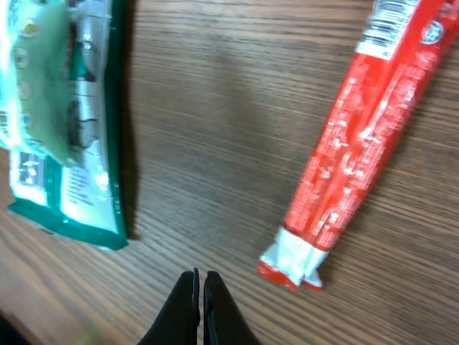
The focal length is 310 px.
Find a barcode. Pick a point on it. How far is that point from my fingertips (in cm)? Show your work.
Where the fingertips would meet: at (199, 285), depth ≈ 9.5 cm
Barcode: at (396, 14), depth ≈ 10.9 cm
Forward = object depth − fingertip depth = 10.9 − 9.5 = 1.4 cm
Right of the fingertips ≈ 7.0 cm
Down from the fingertips ≈ -9.1 cm
Straight-line distance = √(forward² + right² + down²) = √(1.4² + 7.0² + (-9.1)²) = 11.6 cm
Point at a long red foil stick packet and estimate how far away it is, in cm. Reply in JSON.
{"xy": [415, 28], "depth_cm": 10.8}
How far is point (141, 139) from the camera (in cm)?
20.9
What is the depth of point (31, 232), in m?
0.310
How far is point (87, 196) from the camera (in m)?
0.228
